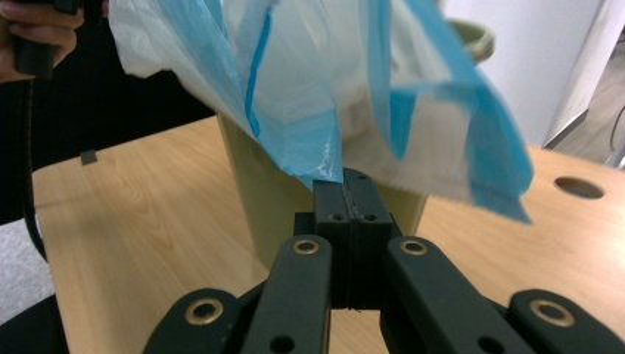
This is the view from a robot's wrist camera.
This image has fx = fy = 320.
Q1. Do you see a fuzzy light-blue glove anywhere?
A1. No.

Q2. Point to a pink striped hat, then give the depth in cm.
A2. I don't see a pink striped hat.

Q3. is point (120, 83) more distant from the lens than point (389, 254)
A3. Yes.

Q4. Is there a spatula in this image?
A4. No.

